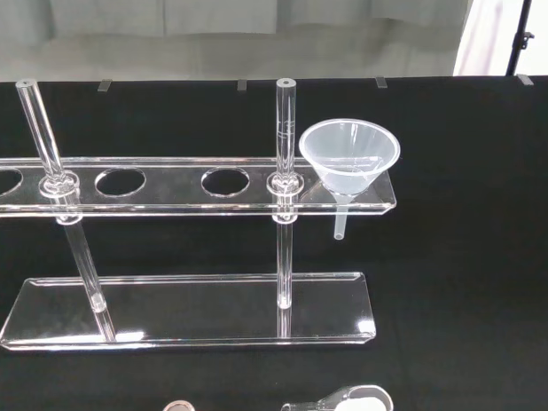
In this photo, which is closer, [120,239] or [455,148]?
[120,239]

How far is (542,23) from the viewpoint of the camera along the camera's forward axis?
123.9cm

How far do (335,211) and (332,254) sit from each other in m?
0.214

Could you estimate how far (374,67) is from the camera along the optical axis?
47.91 inches

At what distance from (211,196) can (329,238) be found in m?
0.266

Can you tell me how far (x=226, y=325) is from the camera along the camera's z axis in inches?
23.84

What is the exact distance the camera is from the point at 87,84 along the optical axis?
3.365 feet

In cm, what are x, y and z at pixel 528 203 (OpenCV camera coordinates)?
(36.1, -0.3, 77.2)

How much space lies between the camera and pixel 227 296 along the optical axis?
0.636m

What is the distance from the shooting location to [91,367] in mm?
568

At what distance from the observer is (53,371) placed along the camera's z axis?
563 millimetres

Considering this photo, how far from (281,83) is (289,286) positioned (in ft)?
0.803

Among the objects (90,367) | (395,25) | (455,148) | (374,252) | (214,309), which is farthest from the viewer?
(395,25)

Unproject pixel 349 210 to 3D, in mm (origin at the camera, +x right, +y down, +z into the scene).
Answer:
(68, 5, 486)

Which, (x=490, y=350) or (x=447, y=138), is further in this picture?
(x=447, y=138)

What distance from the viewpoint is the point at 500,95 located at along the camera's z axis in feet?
3.314

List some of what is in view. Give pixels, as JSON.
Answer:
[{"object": "clear plastic funnel", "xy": [348, 155]}, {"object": "transparent funnel stand", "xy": [191, 307]}]

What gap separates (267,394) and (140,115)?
575mm
